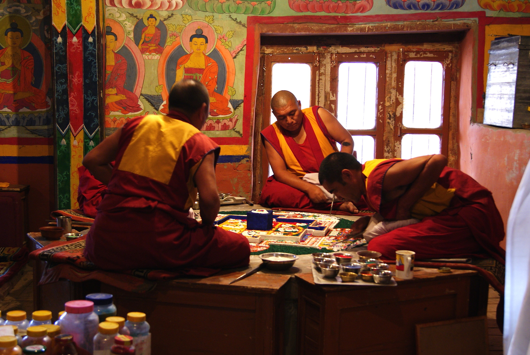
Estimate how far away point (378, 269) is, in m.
3.033
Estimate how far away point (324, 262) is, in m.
3.079
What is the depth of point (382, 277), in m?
2.927
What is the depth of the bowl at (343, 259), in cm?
323.5
